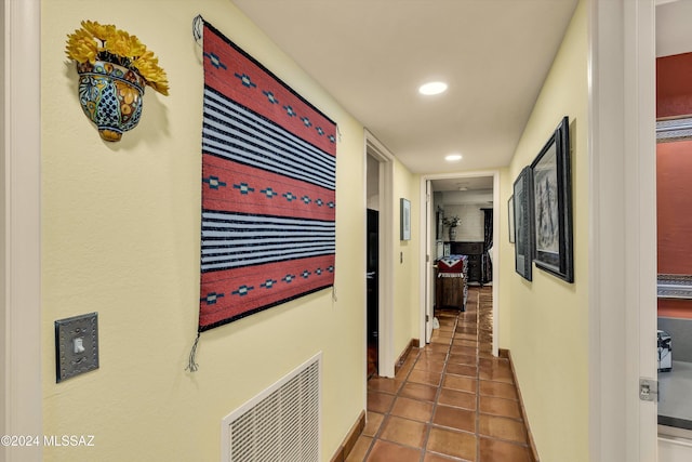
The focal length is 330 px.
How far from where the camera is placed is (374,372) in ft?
11.1

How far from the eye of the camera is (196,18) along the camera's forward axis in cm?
103

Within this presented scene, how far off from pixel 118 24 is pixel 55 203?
474 millimetres

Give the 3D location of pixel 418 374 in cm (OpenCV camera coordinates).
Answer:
(75, 148, 335)

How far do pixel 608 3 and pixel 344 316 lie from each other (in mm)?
1889

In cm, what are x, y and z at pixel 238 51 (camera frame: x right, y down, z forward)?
(-39, -65, 118)

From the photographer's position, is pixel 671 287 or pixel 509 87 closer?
pixel 671 287

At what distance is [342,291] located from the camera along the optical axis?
212 centimetres

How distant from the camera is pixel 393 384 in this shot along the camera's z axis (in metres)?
3.15

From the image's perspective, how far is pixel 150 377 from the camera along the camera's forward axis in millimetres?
880

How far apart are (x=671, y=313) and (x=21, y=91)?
204cm

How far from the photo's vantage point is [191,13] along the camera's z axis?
102 cm

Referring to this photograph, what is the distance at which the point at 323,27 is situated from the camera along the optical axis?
50.7 inches

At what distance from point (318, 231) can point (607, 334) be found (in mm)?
1249

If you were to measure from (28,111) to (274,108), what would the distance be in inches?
34.0

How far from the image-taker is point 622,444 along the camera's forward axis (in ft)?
3.18

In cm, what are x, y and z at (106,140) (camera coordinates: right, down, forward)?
(-56, -21, 77)

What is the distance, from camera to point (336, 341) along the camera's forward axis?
2.04m

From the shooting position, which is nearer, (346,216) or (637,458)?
(637,458)

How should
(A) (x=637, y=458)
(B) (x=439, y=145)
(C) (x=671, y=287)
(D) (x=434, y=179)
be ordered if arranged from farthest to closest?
1. (D) (x=434, y=179)
2. (B) (x=439, y=145)
3. (C) (x=671, y=287)
4. (A) (x=637, y=458)

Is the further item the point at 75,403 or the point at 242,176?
the point at 242,176

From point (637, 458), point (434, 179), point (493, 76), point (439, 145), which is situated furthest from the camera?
point (434, 179)

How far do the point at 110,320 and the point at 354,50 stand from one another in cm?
135
